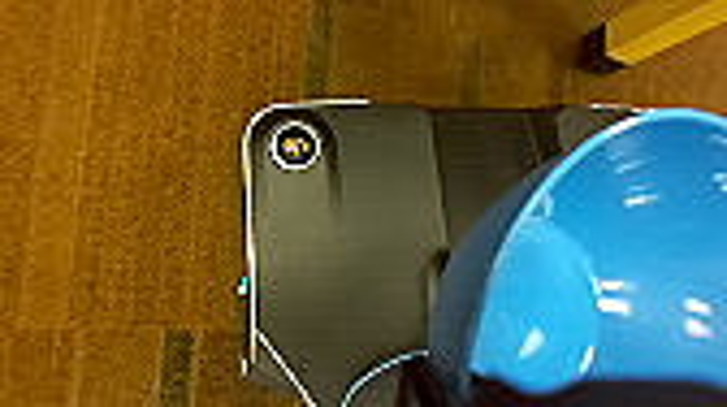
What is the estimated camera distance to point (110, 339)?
2.112 ft

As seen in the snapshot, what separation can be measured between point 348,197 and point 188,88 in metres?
0.427

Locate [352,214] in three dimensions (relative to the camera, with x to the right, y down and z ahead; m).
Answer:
(-0.012, 0.012, 0.452)

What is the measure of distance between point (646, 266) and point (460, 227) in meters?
0.348

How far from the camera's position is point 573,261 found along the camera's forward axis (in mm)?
168

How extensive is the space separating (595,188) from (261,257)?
13.56 inches

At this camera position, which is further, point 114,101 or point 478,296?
point 114,101

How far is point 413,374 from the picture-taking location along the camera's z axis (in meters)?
0.104

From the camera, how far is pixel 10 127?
63.0 cm

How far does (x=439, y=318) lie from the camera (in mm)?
122

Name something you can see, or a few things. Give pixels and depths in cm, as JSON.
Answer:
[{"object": "bright blue bowl", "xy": [607, 270], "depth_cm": 17.0}]

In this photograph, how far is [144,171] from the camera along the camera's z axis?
2.204 ft

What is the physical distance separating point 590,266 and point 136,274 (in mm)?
690

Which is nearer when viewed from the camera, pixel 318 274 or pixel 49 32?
pixel 318 274

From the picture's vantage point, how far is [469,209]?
52.3 centimetres

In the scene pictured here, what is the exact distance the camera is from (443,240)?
0.470m

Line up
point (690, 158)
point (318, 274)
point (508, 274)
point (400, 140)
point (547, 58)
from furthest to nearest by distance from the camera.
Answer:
point (547, 58)
point (400, 140)
point (318, 274)
point (508, 274)
point (690, 158)

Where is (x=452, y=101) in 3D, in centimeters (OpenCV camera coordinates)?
(18.8, -21.6, 83.2)
